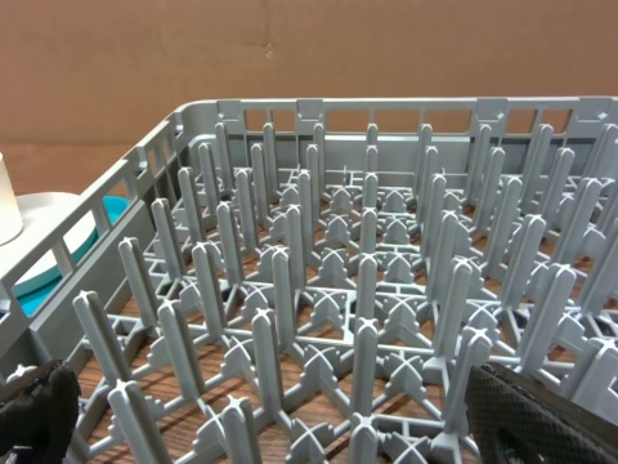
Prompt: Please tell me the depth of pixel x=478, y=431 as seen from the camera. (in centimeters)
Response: Roughly 9.4 centimeters.

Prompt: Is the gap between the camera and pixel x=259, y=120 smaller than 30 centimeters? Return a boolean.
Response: False

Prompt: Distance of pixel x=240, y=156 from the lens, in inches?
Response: Roughly 20.0 inches.

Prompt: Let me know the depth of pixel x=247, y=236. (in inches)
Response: Roughly 15.1 inches.

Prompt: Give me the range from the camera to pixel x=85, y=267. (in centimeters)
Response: Roughly 29.9 centimeters.

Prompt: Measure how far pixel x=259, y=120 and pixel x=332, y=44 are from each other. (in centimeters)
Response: Roughly 14.6 centimeters.

